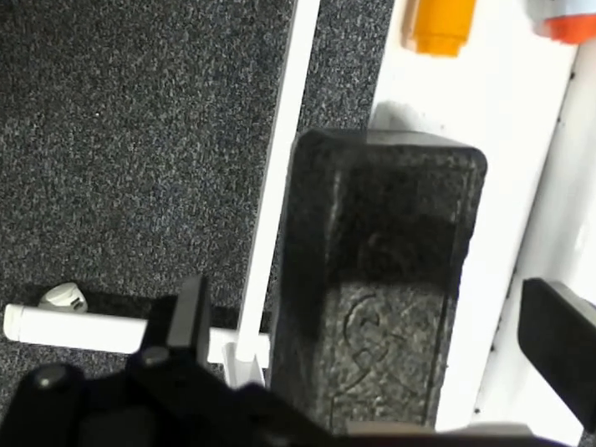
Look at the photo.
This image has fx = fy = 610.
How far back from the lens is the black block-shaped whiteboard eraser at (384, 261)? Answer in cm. 17.1 centimeters.
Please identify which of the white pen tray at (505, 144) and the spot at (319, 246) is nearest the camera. The spot at (319, 246).
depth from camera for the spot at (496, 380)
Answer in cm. 22.7 centimeters.
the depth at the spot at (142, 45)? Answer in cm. 84.5 centimeters.
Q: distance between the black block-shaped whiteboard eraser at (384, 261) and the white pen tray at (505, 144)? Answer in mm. 72 millimeters.
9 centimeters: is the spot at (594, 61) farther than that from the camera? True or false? True.
